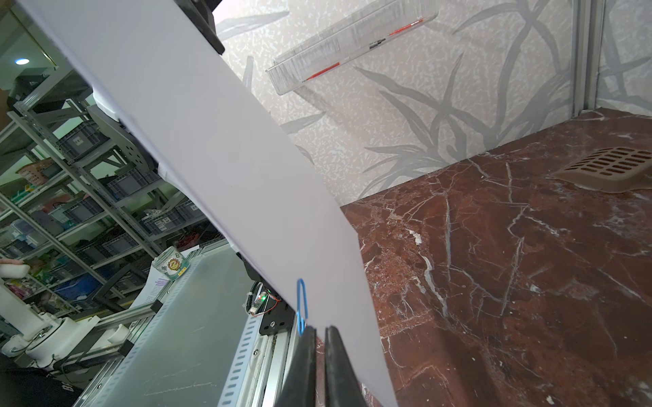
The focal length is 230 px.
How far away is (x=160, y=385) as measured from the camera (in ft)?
1.52

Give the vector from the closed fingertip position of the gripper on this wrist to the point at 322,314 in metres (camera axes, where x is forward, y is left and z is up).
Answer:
(0.037, -0.001, -0.008)

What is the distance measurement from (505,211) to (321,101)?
0.49m

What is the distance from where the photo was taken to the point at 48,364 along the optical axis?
655 mm

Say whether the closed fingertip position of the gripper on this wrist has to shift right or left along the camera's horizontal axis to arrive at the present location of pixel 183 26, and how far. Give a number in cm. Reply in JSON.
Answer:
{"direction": "left", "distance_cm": 8.7}

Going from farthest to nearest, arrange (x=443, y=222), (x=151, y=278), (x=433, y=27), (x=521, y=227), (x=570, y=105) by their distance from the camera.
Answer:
1. (x=151, y=278)
2. (x=570, y=105)
3. (x=433, y=27)
4. (x=443, y=222)
5. (x=521, y=227)

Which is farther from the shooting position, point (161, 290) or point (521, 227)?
point (161, 290)

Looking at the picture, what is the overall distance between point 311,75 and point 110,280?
1136 mm

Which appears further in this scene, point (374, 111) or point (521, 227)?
point (374, 111)

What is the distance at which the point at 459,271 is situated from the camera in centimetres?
36.7

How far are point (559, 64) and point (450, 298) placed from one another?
61.0 cm

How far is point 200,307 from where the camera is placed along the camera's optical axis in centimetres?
61.4

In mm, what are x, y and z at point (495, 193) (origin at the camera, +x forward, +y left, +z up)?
(460, -355, 21)

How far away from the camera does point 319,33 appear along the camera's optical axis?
0.56m

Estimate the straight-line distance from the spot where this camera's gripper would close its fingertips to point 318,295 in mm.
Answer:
46

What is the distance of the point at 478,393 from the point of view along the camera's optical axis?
0.25m

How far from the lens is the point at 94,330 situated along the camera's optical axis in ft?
2.48

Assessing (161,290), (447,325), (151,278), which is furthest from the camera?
(151,278)

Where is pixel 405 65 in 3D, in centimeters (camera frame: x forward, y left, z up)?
(57.8, -22.0, 32.7)

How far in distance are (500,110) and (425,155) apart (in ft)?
0.66

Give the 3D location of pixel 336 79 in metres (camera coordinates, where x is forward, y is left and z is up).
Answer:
(0.609, -0.047, 0.310)

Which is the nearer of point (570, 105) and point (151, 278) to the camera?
point (570, 105)

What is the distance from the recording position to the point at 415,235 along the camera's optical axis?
18.47 inches

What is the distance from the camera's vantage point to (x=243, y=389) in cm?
37.3

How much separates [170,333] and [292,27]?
2.540ft

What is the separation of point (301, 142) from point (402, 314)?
513 millimetres

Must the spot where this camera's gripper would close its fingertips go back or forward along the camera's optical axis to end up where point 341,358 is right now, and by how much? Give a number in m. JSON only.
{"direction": "back", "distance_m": 0.022}
